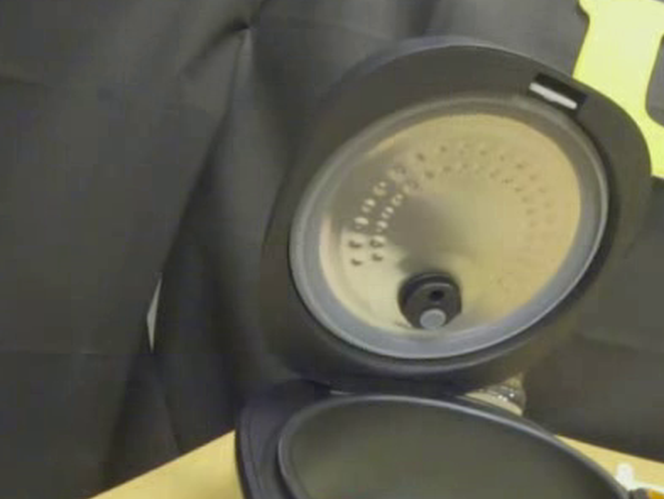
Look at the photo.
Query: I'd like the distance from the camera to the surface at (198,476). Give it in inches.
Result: Roughly 17.9 inches.
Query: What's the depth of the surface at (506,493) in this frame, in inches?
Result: The surface at (506,493) sits about 14.2 inches away.
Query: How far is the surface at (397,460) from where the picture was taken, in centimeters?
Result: Roughly 37.4 centimeters from the viewpoint.
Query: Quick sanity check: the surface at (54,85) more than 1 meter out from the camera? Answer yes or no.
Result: No.
